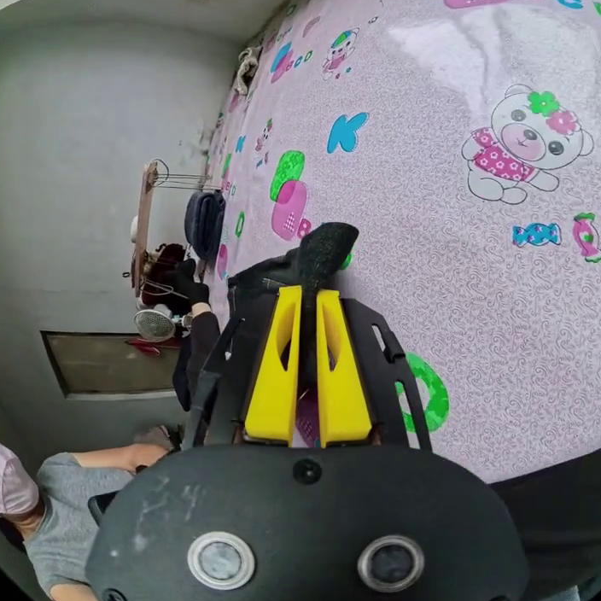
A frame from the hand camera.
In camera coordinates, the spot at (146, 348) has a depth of 182.0 cm.
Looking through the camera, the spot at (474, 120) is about 15.9 cm away.
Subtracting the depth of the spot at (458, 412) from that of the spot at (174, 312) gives 108.1 cm.
